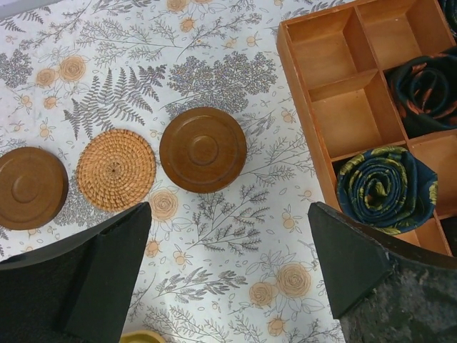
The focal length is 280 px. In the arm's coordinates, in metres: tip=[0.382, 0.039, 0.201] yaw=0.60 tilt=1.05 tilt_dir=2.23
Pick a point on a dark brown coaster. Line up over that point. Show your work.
Dark brown coaster: pixel (203, 149)
Where the gripper would land: (247, 218)
Error right in the image ≈ -0.053 m
Error up in the image ≈ 0.084 m
Image right, in the arm's axes = (cos(yaw), sin(yaw)) = (cos(0.60), sin(0.60)) = (0.825, 0.565)
Image up, in the arm's axes = (-sin(yaw), cos(yaw)) = (-0.565, 0.825)
Move = error right * image right + error up * image up = -0.053 * (0.825, 0.565) + 0.084 * (-0.565, 0.825) = (-0.091, 0.039) m
Target = tip + move = (0.382, 0.039) + (-0.091, 0.039) = (0.291, 0.078) m
Distance to move = sqrt((-0.091)^2 + 0.039^2) = 0.099 m
Already lined up (within 0.02 m)? 0.099 >= 0.02, so no
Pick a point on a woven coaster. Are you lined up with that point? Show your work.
Woven coaster: pixel (116, 164)
Where the gripper would land: (247, 218)
Error right in the image ≈ -0.167 m
Error up in the image ≈ 0.068 m
Image right, in the arm's axes = (cos(yaw), sin(yaw)) = (cos(0.60), sin(0.60)) = (0.825, 0.565)
Image up, in the arm's axes = (-sin(yaw), cos(yaw)) = (-0.565, 0.825)
Move = error right * image right + error up * image up = -0.167 * (0.825, 0.565) + 0.068 * (-0.565, 0.825) = (-0.176, -0.038) m
Target = tip + move = (0.382, 0.039) + (-0.176, -0.038) = (0.206, 0.001) m
Distance to move = sqrt((-0.176)^2 + (-0.038)^2) = 0.180 m
Lined up (within 0.02 m)? 0.180 >= 0.02, so no
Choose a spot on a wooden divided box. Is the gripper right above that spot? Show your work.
Wooden divided box: pixel (338, 50)
Where the gripper would land: (247, 218)
Error right in the image ≈ 0.120 m
Error up in the image ≈ 0.212 m
Image right, in the arm's axes = (cos(yaw), sin(yaw)) = (cos(0.60), sin(0.60)) = (0.825, 0.565)
Image up, in the arm's axes = (-sin(yaw), cos(yaw)) = (-0.565, 0.825)
Move = error right * image right + error up * image up = 0.120 * (0.825, 0.565) + 0.212 * (-0.565, 0.825) = (-0.021, 0.243) m
Target = tip + move = (0.382, 0.039) + (-0.021, 0.243) = (0.361, 0.282) m
Distance to move = sqrt((-0.021)^2 + 0.243^2) = 0.244 m
Lined up (within 0.02 m)? 0.244 >= 0.02, so no
